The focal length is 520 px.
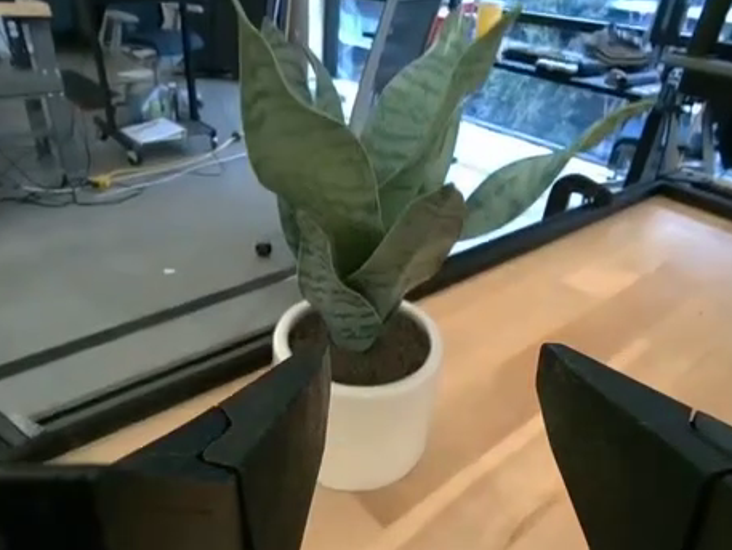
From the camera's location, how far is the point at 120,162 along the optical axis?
9.141ft

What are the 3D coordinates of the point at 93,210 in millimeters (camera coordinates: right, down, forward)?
(-1195, -281, 2300)

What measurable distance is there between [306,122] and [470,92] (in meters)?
0.074

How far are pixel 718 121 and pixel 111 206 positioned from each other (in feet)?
9.235

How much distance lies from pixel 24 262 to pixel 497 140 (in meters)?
2.795

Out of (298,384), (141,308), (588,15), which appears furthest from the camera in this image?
(588,15)

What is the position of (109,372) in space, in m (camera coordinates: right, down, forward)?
(-0.718, 0.274, 1.464)

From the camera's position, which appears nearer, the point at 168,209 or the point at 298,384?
the point at 298,384

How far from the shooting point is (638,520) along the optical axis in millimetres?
71

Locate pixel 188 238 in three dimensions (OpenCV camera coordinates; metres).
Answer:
(-0.730, -0.151, 2.154)

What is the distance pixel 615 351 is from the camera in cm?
40.6

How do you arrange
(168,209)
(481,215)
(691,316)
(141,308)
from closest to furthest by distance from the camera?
(481,215) < (691,316) < (141,308) < (168,209)

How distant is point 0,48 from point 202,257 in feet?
5.198

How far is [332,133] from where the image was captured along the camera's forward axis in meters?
0.181

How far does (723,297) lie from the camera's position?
491 mm

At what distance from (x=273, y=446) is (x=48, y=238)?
7.695 ft

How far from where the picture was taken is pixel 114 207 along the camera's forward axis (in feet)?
7.649

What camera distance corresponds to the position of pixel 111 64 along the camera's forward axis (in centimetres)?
313.6

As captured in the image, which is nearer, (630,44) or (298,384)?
(298,384)

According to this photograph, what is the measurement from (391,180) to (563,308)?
294 millimetres

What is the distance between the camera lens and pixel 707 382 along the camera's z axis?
1.250ft

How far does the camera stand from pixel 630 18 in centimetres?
301.6

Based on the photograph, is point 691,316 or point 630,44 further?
point 630,44
